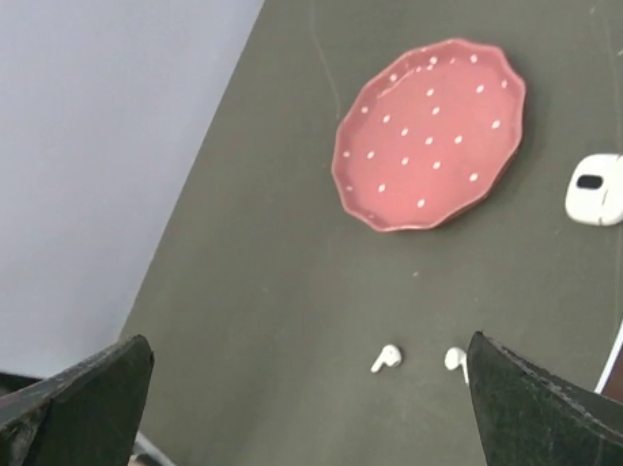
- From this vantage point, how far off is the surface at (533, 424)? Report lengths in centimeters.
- About 10.1 cm from the camera.
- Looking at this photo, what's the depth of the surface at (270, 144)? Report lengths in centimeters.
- 67.4 cm, roughly.
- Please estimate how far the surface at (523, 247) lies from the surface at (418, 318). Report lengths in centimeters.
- 10.6 cm
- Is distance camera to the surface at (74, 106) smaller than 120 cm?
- yes
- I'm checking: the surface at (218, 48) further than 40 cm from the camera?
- yes
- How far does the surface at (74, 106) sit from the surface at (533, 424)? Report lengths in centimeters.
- roughly 71.2 cm
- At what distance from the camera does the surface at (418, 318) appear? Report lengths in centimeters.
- Maybe 46.1 cm.
